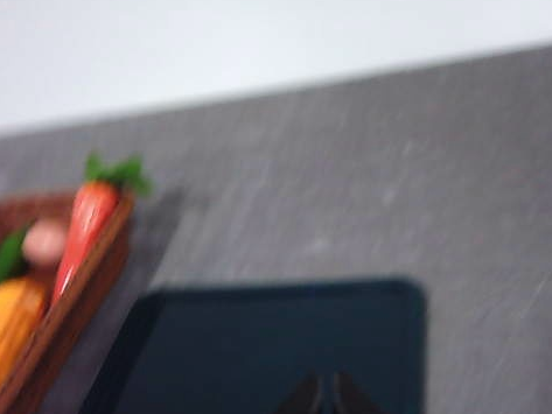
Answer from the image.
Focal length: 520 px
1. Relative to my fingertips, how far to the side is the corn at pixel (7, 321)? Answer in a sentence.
Lining my fingers up with the corn at pixel (7, 321) takes a sideways move of 26.7 cm to the left.
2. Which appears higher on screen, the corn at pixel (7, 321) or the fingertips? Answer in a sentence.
In the shot, the corn at pixel (7, 321) appears higher than the fingertips.
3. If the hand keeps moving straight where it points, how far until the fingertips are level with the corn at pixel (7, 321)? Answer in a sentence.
Measured along the approach axis, the fingertips are short of the corn at pixel (7, 321) by 29.3 cm.
